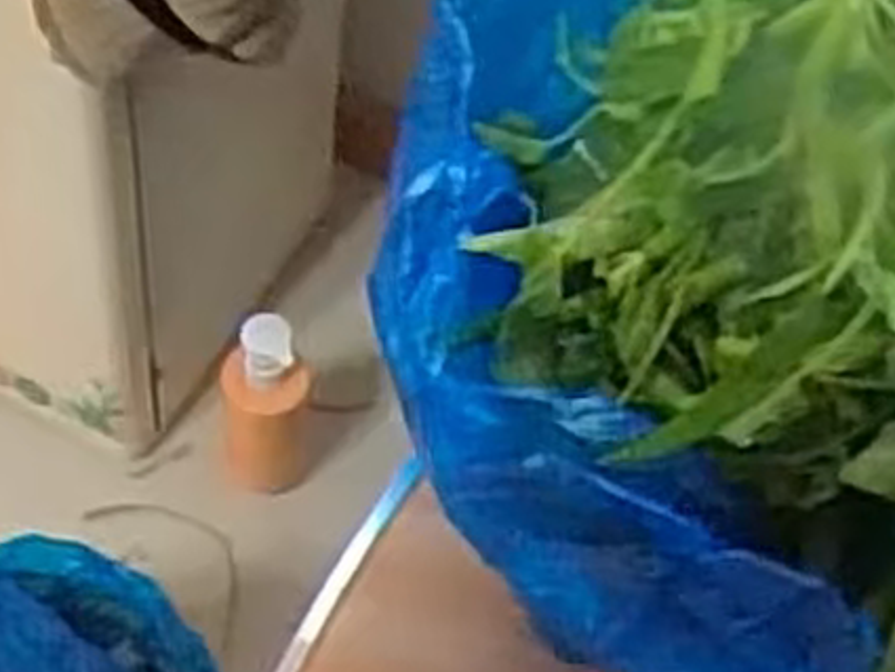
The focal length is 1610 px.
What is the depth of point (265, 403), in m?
1.184
